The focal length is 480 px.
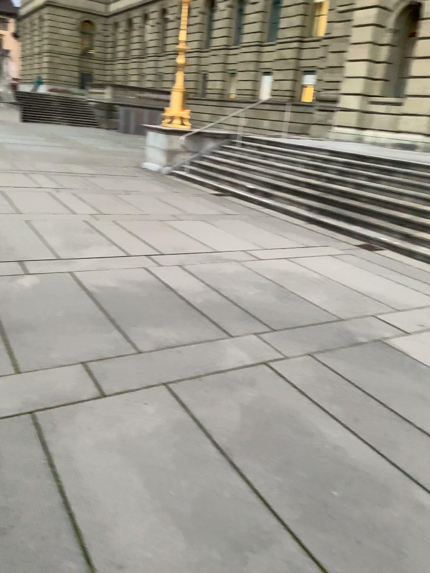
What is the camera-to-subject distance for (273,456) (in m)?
2.27

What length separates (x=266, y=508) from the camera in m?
1.96

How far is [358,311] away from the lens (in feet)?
14.0

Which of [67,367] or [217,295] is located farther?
[217,295]

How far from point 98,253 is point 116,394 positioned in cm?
261

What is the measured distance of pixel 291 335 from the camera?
3.63m

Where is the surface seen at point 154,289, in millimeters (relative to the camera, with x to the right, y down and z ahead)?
(-533, 76, 4246)

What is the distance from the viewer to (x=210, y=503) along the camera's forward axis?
76.9 inches

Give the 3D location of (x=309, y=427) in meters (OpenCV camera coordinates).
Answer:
(0.50, 0.78, 2.53)

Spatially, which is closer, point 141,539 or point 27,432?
point 141,539

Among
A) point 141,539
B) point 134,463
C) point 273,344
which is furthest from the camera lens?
point 273,344

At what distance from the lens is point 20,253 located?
15.3 feet

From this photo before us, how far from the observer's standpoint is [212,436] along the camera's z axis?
7.75 ft

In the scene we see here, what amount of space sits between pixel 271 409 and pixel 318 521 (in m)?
0.77

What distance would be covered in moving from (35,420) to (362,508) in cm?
156

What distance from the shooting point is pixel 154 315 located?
3.70 metres

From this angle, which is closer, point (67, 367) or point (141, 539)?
point (141, 539)

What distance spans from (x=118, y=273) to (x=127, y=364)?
172cm

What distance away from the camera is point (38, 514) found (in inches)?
70.6

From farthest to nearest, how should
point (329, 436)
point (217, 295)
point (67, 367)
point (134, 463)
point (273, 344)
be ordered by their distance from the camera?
point (217, 295) → point (273, 344) → point (67, 367) → point (329, 436) → point (134, 463)

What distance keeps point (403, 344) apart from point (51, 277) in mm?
3006

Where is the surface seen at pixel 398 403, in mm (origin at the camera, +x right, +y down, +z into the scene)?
(1119, 744, 2881)

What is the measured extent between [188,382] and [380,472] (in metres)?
1.14
